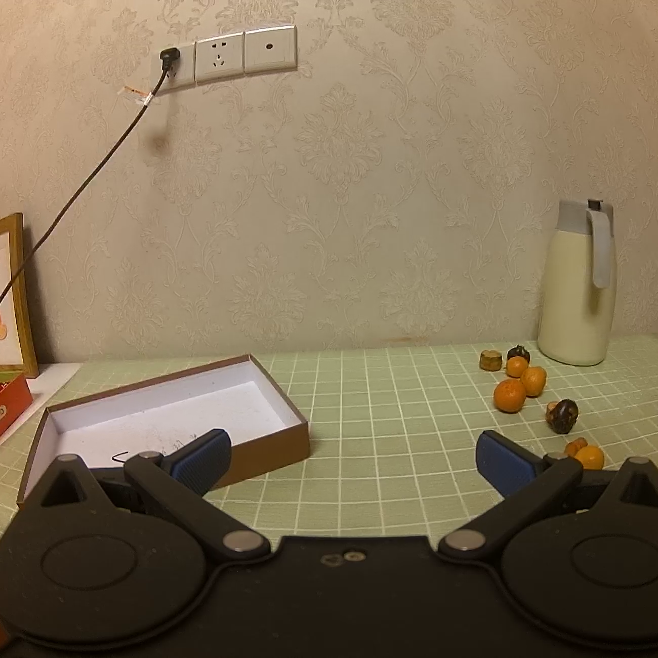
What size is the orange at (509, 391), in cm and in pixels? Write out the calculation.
True span: about 4.2 cm
Edges: (509, 379), (509, 413)
Span in pixels = 413 - 379 = 34 px
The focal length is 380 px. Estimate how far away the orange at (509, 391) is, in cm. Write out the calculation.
Distance = focal length * true span / span in pixels = 380 * 4.2 / 34 = 46.9 cm
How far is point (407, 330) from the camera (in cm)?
65.8
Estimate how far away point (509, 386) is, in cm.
43.9
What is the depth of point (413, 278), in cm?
62.6
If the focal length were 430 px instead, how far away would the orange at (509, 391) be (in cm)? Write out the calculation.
Distance = focal length * true span / span in pixels = 430 * 4.2 / 34 = 53.1 cm
